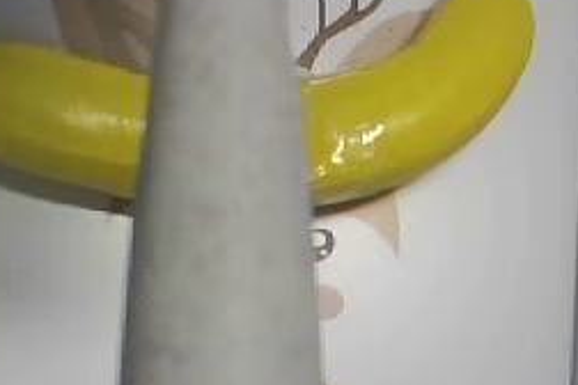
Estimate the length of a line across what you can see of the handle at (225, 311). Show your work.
Actual span ≈ 1.7 cm
Endpoints: (127, 311), (317, 311)
Span in pixels = 317 - 127 = 190 px
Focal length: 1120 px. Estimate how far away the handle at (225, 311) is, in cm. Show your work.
Depth = focal length · actual span / span in pixels = 1120 · 1.7 / 190 = 10.0 cm
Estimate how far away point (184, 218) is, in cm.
10.3
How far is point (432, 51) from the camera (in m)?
0.322
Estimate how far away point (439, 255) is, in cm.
34.4
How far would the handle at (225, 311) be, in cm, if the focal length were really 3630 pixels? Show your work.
Depth = focal length · actual span / span in pixels = 3630 · 1.7 / 190 = 32.5 cm
